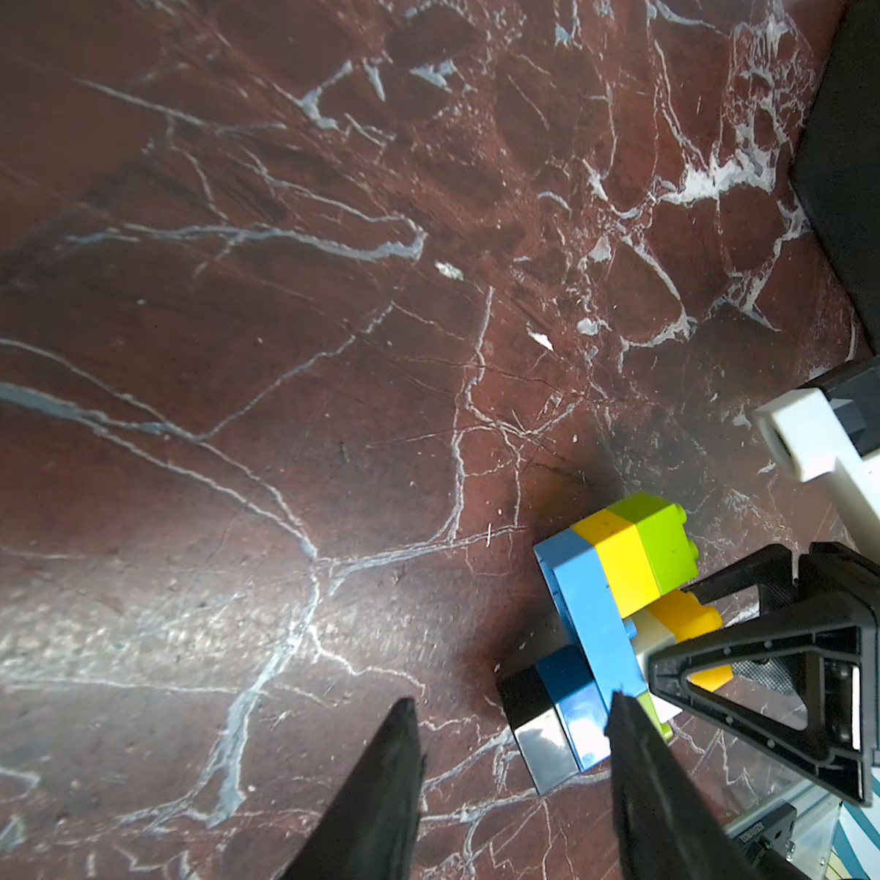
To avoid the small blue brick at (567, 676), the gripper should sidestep left.
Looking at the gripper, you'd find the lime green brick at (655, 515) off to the right in this shot.
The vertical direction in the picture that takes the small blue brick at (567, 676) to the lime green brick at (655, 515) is up.
